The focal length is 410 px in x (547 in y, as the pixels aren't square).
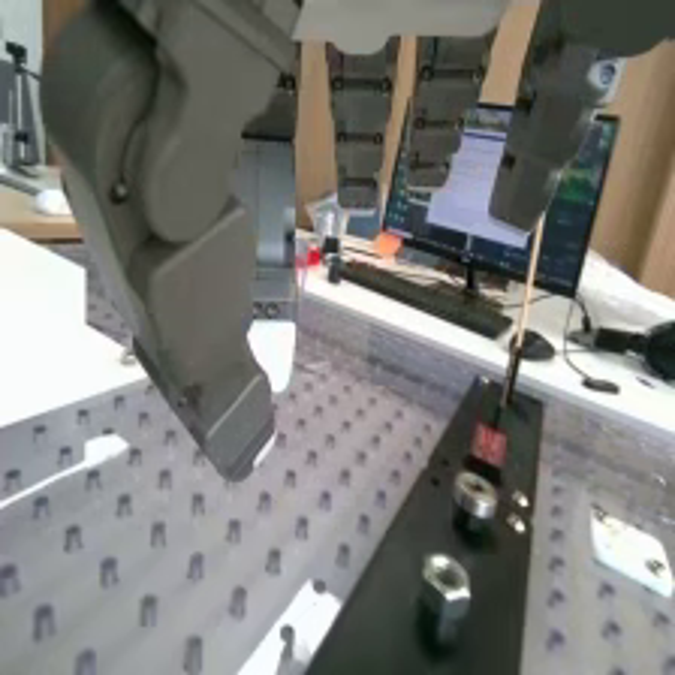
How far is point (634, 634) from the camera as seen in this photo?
19.7cm

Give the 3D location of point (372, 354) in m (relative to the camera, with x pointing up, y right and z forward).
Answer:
(-0.014, 0.033, 0.445)

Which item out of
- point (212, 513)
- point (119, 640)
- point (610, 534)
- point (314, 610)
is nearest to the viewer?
point (119, 640)

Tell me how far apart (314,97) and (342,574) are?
3.40 metres

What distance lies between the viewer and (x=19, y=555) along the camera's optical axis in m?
0.17

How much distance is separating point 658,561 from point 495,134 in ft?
3.24

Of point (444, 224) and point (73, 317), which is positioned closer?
point (73, 317)

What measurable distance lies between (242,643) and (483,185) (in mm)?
1079

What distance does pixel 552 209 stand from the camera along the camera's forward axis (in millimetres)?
991

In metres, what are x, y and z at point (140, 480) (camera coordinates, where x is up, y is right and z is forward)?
(-0.057, -0.106, 0.216)

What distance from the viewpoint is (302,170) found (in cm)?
333.4

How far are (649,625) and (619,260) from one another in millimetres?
2712

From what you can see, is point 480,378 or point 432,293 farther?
point 432,293

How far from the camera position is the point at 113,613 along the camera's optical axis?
0.510 feet

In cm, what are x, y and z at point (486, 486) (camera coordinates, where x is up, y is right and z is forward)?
(-6.4, 8.1, 23.1)

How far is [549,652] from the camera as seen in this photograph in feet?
0.59

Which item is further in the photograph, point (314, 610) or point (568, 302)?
point (568, 302)

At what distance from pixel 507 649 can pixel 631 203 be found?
9.190ft

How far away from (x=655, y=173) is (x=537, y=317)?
1.79m

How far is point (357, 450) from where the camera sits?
281mm

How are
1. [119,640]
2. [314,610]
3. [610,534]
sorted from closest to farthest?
[119,640] → [314,610] → [610,534]

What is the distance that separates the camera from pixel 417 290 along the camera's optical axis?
1043 mm

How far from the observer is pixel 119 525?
18.9cm
